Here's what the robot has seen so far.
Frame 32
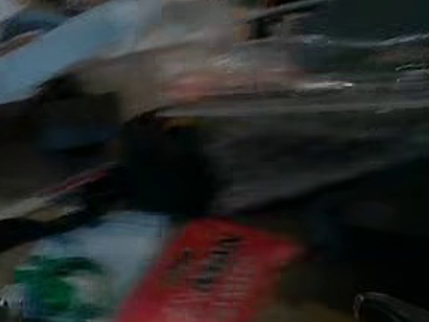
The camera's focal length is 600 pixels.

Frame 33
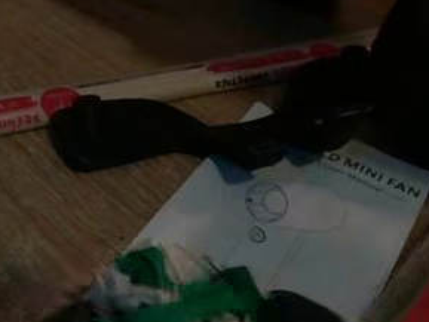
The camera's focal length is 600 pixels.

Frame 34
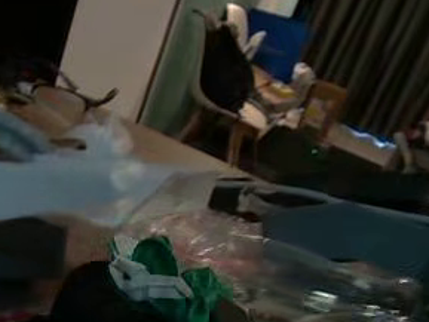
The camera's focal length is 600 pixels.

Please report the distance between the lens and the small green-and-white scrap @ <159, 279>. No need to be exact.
~4 in

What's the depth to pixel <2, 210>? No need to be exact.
~8 in

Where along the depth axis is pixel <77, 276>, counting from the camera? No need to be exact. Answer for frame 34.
~10 in

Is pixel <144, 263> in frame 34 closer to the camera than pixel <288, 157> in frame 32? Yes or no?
Yes

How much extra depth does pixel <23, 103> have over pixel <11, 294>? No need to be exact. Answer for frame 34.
~14 in

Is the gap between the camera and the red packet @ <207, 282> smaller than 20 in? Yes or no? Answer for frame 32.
Yes

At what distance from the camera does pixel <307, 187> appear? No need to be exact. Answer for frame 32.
~10 in

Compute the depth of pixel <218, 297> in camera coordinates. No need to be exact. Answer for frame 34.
~4 in

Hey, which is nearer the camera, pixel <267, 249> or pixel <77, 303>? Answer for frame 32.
Pixel <77, 303>

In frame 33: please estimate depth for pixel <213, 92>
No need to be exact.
~7 in

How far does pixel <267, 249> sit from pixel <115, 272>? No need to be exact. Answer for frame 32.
~3 in

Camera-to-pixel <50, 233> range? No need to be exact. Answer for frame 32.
~11 in

